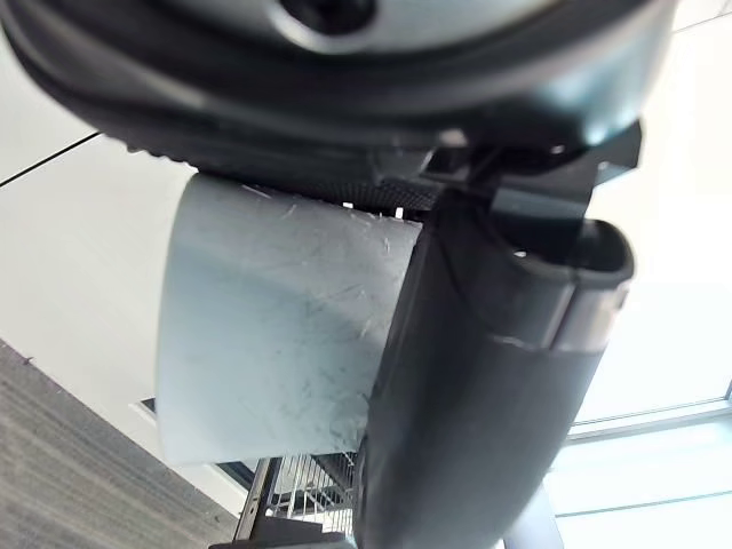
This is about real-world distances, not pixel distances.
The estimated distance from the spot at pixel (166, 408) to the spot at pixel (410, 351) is 2.5 in.
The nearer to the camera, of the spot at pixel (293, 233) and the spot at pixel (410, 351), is the spot at pixel (410, 351).
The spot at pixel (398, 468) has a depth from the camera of 2.7 in.
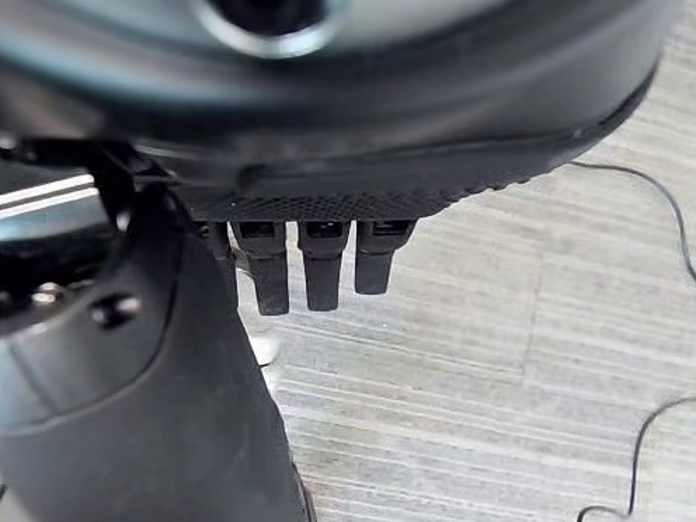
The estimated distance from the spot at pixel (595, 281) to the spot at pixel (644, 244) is 4.0 in.
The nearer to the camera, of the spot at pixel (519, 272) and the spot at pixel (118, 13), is the spot at pixel (118, 13).
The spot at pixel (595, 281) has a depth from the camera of 27.7 in.
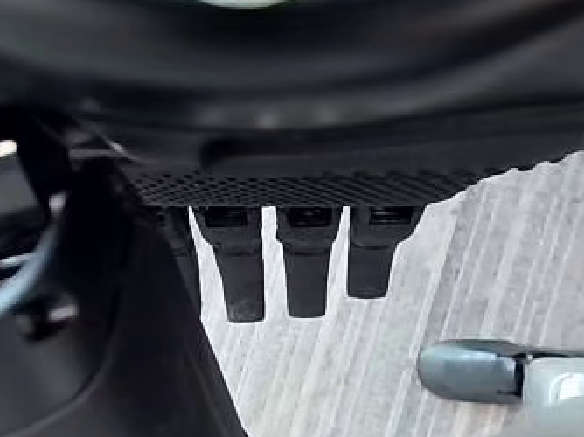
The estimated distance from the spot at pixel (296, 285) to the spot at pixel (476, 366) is 18.0 in.
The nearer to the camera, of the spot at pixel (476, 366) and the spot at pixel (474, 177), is the spot at pixel (474, 177).
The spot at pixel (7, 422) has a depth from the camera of 2.0 in.
